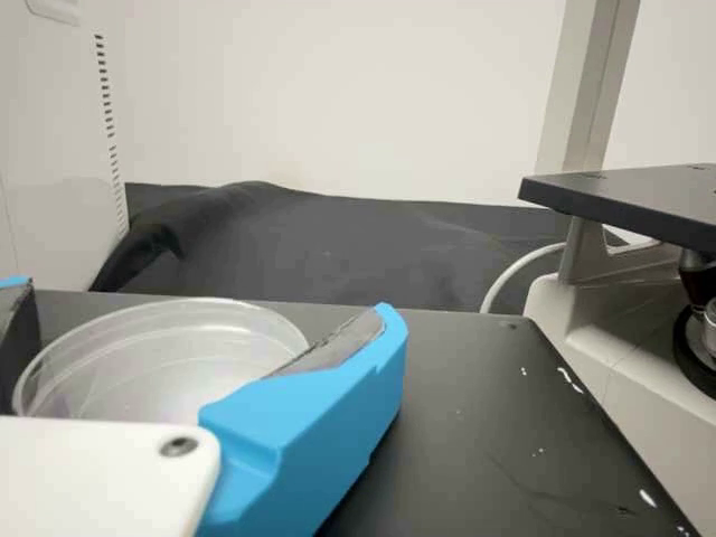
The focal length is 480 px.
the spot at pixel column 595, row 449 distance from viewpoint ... 16 centimeters
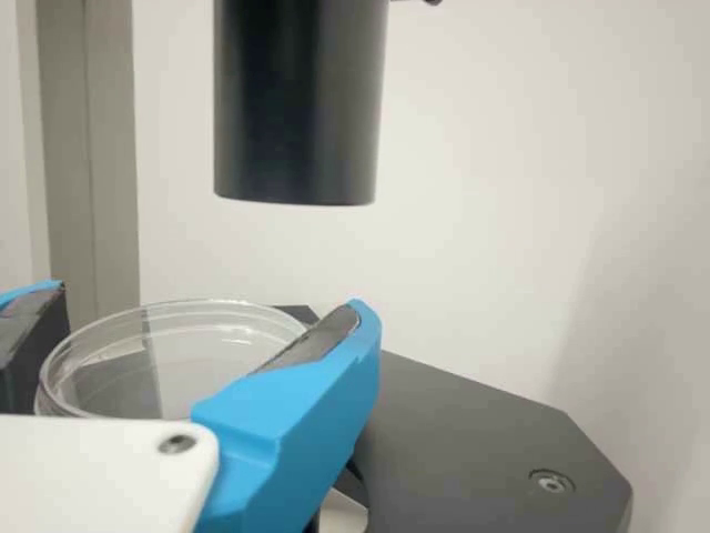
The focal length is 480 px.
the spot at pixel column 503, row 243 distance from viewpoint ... 33 centimeters
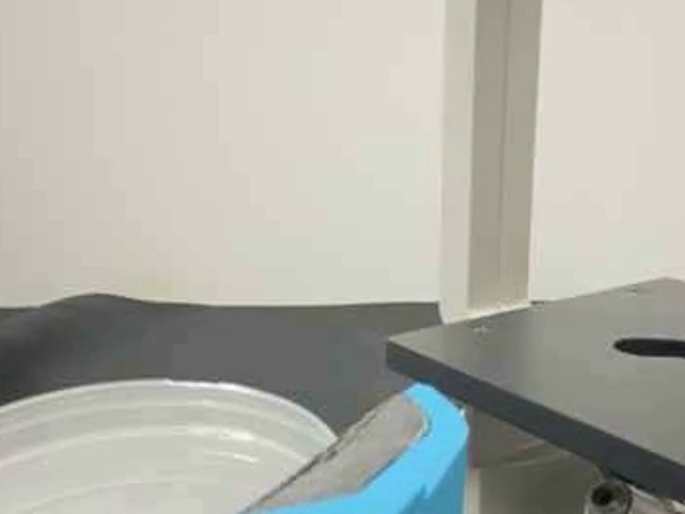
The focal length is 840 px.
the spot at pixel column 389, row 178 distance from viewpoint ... 113 centimeters
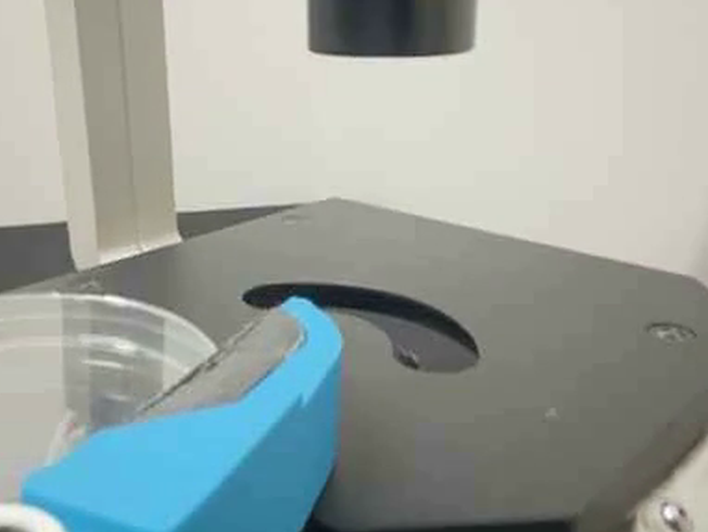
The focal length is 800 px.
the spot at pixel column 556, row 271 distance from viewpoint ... 28 centimeters
